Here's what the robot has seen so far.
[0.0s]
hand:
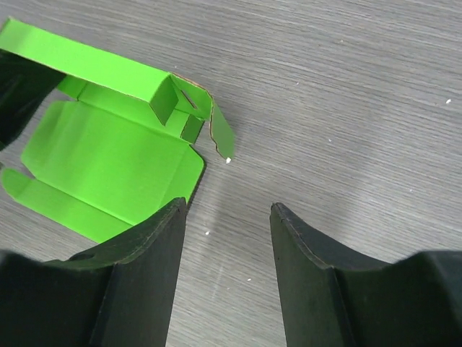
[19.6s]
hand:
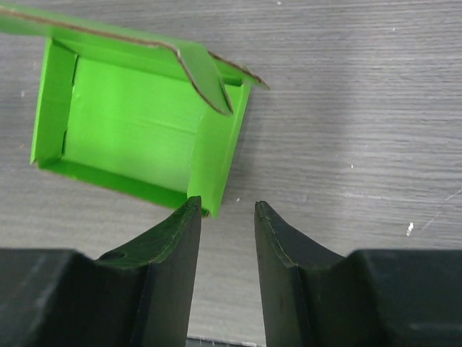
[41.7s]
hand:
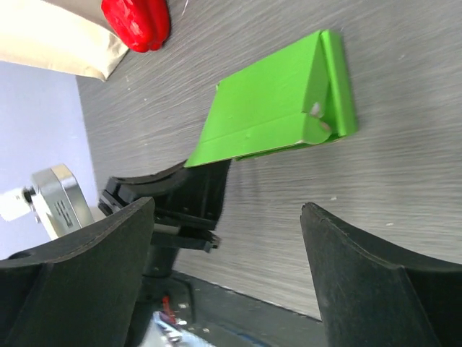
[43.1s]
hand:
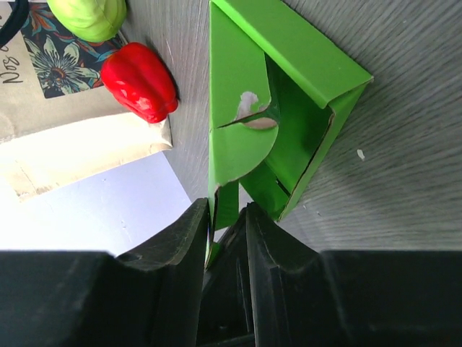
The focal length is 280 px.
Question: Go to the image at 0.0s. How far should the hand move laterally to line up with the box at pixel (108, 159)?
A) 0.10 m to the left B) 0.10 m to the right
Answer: A

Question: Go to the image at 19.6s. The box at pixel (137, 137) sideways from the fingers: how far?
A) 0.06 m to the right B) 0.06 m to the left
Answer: B

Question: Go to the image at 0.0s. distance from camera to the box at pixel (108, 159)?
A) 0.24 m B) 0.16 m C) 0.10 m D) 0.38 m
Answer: A

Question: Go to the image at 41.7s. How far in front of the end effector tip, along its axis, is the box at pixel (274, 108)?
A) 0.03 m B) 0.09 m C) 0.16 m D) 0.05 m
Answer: B

